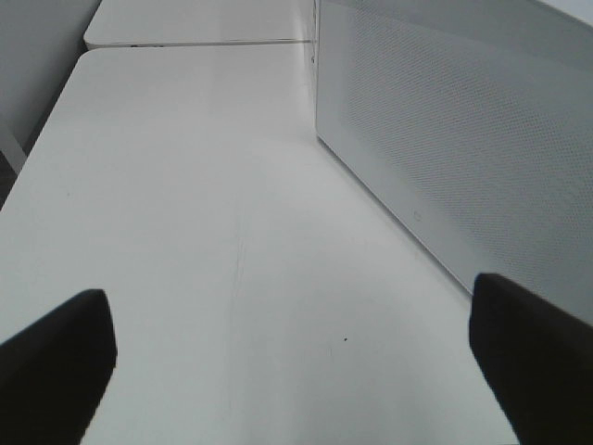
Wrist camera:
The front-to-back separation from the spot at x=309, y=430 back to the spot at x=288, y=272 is 9 cm.
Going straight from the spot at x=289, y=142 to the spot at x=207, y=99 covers 14 cm.
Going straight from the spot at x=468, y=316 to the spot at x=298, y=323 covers 15 cm.
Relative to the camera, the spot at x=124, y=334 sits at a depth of 39 cm.
